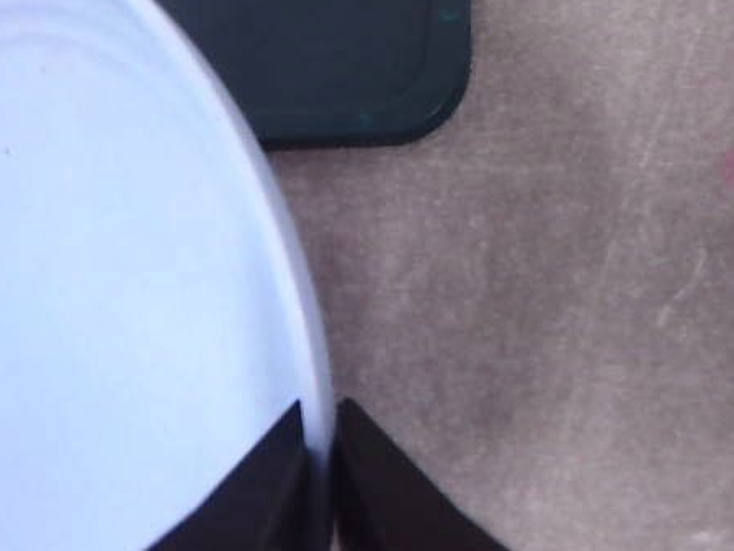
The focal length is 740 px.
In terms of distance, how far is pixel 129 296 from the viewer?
0.501 feet

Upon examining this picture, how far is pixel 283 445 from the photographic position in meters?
0.104

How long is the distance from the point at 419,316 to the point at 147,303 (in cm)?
9.6

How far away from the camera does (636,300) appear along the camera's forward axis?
0.206 m

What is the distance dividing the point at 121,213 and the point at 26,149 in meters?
0.035

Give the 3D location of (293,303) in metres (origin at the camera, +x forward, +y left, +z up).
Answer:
(0.100, 0.010, -0.004)

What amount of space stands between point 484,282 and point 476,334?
0.051ft

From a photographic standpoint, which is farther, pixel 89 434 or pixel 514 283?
pixel 514 283

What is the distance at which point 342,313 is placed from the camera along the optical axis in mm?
232

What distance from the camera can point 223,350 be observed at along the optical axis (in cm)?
13.8

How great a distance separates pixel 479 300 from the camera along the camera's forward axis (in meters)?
0.219

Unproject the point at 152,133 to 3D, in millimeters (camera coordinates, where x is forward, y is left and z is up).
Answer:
(137, 41, 27)

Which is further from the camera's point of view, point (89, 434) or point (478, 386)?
point (478, 386)

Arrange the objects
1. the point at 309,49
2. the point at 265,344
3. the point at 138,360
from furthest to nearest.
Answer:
1. the point at 309,49
2. the point at 138,360
3. the point at 265,344

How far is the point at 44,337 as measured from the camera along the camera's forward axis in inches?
6.79

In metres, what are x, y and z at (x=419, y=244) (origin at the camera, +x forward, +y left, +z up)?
(0.228, -0.016, 0.010)

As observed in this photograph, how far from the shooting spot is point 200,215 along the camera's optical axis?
0.134 meters

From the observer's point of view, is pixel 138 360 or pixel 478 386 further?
pixel 478 386

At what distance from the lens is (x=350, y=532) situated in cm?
9.7

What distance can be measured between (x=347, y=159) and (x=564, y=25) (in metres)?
0.078

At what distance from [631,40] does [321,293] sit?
120 millimetres

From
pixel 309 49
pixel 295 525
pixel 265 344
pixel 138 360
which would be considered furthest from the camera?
pixel 309 49

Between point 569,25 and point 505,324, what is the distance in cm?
9.3
